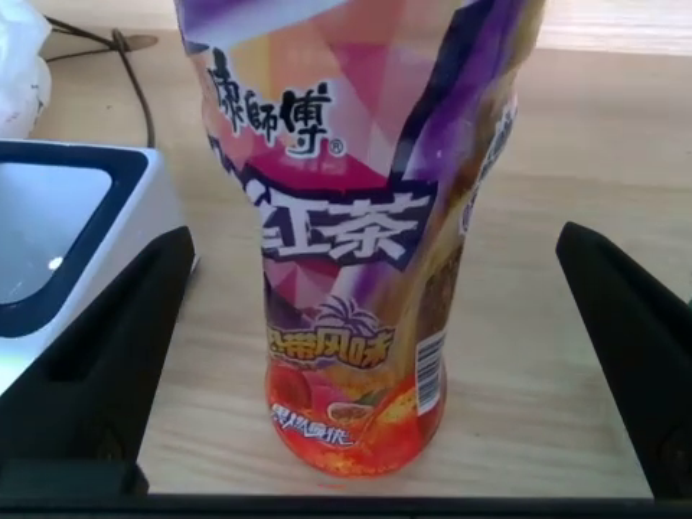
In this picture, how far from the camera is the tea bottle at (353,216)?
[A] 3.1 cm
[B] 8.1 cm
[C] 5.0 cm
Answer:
[B] 8.1 cm
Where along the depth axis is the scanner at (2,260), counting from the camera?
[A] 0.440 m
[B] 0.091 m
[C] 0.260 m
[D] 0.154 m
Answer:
[D] 0.154 m
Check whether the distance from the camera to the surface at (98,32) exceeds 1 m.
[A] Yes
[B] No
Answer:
[B] No
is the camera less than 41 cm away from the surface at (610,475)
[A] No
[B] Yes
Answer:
[B] Yes
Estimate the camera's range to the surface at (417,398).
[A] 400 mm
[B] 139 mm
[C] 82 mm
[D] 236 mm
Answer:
[B] 139 mm
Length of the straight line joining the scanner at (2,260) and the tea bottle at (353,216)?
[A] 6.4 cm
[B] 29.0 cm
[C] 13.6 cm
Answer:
[C] 13.6 cm
